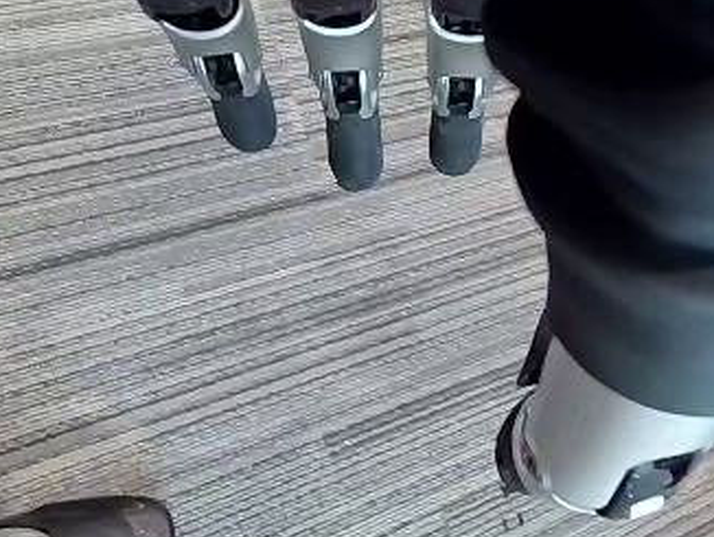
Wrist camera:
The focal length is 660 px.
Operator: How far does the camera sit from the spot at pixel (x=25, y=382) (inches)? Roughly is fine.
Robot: ~20 inches.
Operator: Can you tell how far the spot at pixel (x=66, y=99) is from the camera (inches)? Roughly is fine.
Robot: ~21 inches.
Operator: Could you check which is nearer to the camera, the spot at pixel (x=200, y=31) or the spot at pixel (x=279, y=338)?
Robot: The spot at pixel (x=200, y=31).
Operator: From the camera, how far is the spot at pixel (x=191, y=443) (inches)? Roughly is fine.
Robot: ~21 inches.
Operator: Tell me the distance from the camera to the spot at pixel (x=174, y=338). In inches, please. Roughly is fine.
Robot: ~21 inches.
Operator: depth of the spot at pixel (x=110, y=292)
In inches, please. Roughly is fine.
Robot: ~21 inches.
